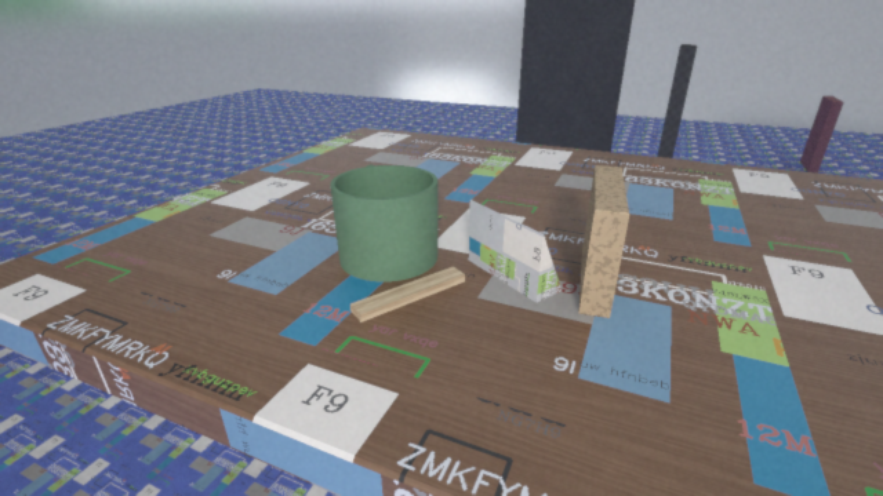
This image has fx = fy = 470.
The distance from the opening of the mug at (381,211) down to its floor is 5 cm.
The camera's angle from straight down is 63 degrees.
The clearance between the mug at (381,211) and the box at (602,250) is 10 cm.
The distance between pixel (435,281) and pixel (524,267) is 6 cm.
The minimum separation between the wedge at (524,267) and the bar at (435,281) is 2 cm.
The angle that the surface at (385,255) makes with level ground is 89 degrees.
